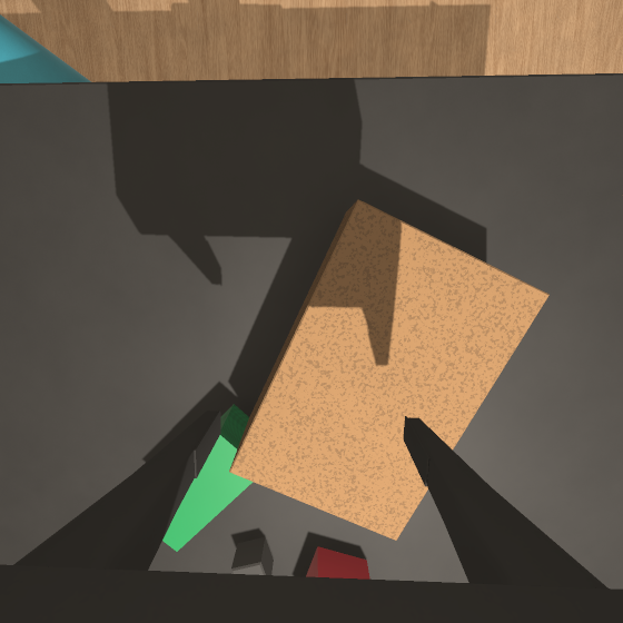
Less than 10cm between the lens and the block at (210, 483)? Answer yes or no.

No.

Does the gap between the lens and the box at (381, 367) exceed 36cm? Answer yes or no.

No.

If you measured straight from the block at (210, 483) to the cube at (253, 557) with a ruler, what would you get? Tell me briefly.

Close to 8.6cm.

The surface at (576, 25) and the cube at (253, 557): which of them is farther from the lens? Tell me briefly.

Looks like the surface at (576, 25).

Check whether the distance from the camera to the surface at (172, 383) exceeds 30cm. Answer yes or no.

No.

